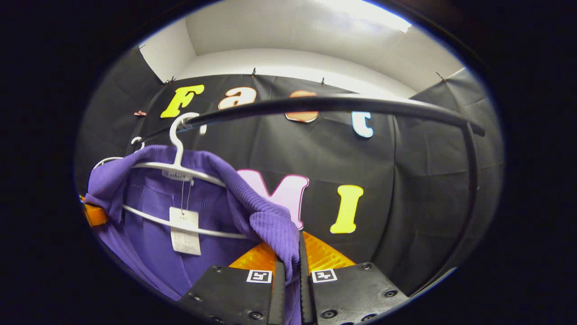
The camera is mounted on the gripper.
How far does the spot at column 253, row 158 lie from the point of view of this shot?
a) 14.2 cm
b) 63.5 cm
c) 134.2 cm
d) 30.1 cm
b
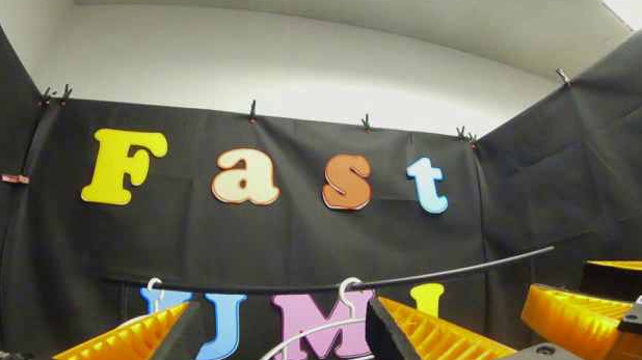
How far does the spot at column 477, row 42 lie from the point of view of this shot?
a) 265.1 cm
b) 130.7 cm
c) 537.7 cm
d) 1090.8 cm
a
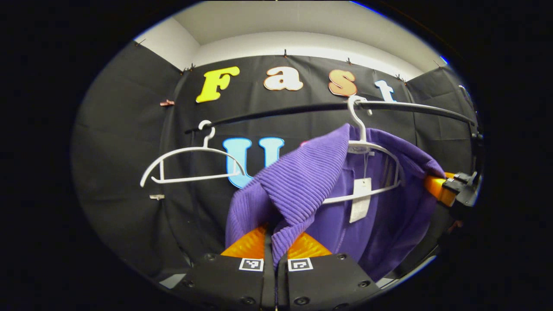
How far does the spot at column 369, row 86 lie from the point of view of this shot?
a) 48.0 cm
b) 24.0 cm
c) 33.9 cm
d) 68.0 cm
d
